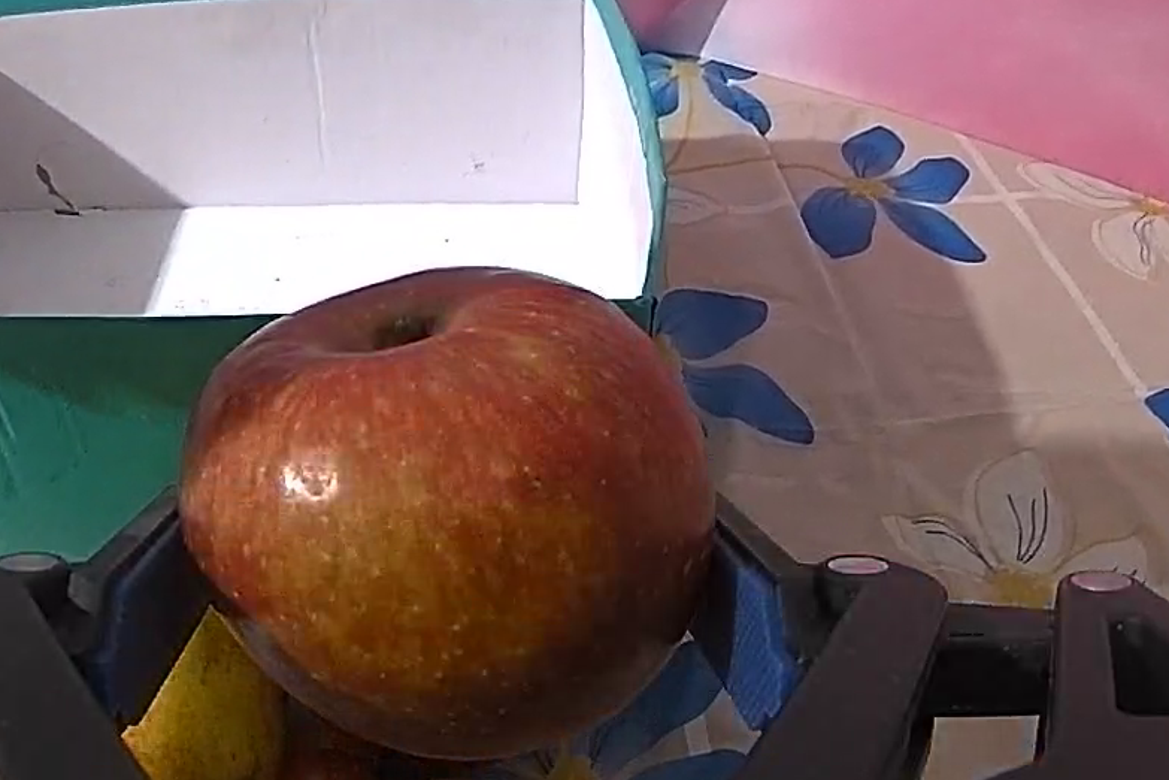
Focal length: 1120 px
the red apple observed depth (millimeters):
99
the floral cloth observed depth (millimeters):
357
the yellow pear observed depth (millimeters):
227
